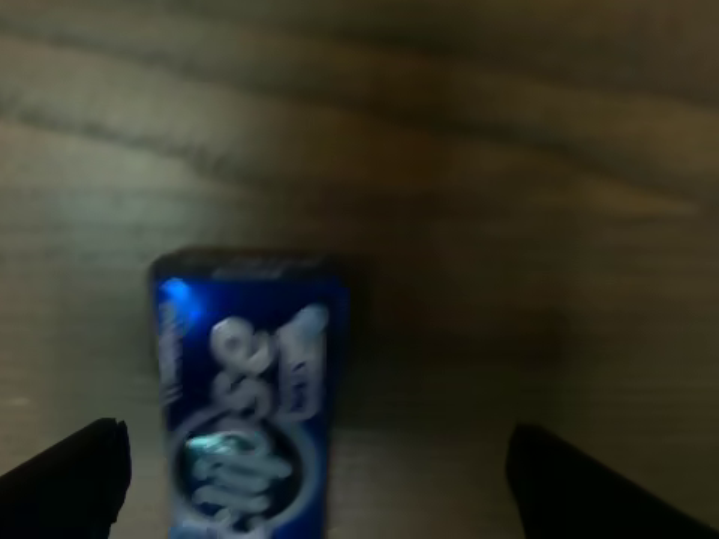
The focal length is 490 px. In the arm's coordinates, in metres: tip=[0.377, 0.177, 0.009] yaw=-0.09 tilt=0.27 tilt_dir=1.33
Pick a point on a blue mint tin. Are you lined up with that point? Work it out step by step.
Blue mint tin: at (252, 306)
Spot straight below the gripper: (325, 424)
Error right in the picture ~ -0.014 m
Error up in the picture ~ 0.025 m
Picture right, in the arm's axes = (cos(yaw), sin(yaw)) = (cos(-0.09), sin(-0.09)) = (0.996, -0.090)
Picture up, in the arm's axes = (-sin(yaw), cos(yaw)) = (0.090, 0.996)
Move = error right * picture right + error up * picture up = -0.014 * (0.996, -0.090) + 0.025 * (0.090, 0.996) = (-0.012, 0.026) m
New position = tip + move = (0.377, 0.177) + (-0.012, 0.026) = (0.365, 0.203) m
Distance to move = sqrt((-0.012)**2 + 0.026**2) = 0.029 m
Lined up (within 0.02 m)? 0.029 >= 0.02, so no
